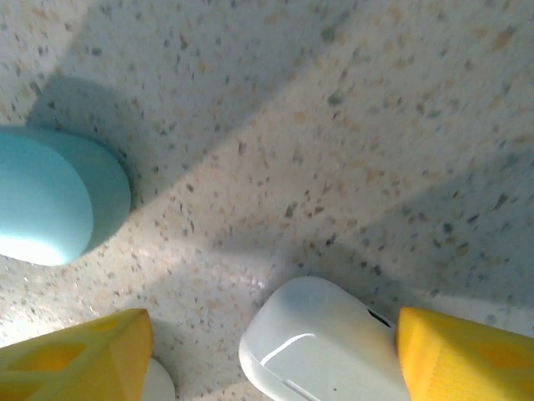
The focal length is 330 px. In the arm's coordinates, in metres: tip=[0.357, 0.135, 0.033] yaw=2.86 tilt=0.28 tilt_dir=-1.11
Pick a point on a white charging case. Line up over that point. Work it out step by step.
White charging case: at (321, 351)
Going straight down, the gripper lands at: (275, 316)
Gap right in the picture ≈ 0.014 m
Gap up in the picture ≈ -0.006 m
Picture right, in the arm's axes = (cos(yaw), sin(yaw)) = (cos(2.86), sin(2.86)) = (-0.961, 0.278)
Picture up, in the arm's axes = (-sin(yaw), cos(yaw)) = (-0.278, -0.961)
Move = gap right × picture right + gap up × picture up = 0.014 × (-0.961, 0.278) + (-0.006) × (-0.278, -0.961) = (-0.012, 0.010) m
New position = tip + move = (0.357, 0.135) + (-0.012, 0.010) = (0.345, 0.145) m
Length of the move = √((-0.012)² + 0.010²) = 0.016 m
Lined up before moving (within 0.02 m)? 0.016 < 0.02, so yes
